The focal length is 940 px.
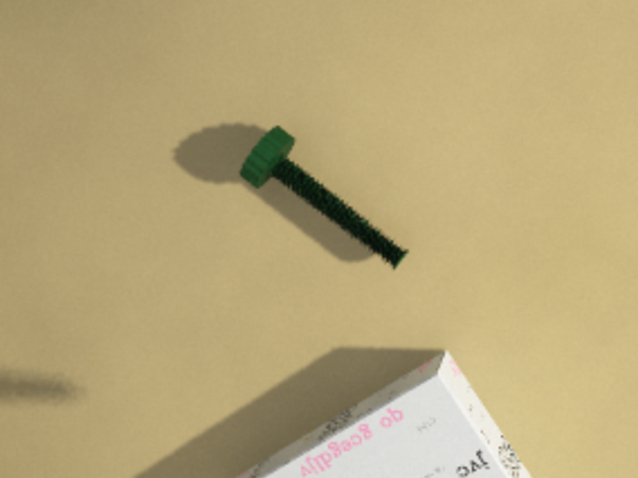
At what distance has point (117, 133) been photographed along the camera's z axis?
0.31 meters

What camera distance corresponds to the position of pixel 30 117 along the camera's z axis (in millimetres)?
316

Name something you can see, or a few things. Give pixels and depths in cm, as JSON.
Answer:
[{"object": "bolt", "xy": [313, 191], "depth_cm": 28.3}]

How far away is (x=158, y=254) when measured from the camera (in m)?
0.31

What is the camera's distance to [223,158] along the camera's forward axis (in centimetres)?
30.1

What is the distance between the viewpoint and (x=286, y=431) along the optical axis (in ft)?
1.02
